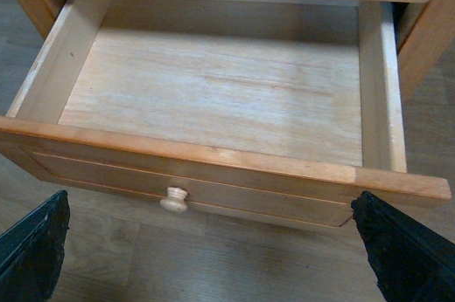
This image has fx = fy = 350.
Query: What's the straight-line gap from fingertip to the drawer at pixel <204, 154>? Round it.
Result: About 14 cm.
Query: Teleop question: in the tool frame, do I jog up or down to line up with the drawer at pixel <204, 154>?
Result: Down.
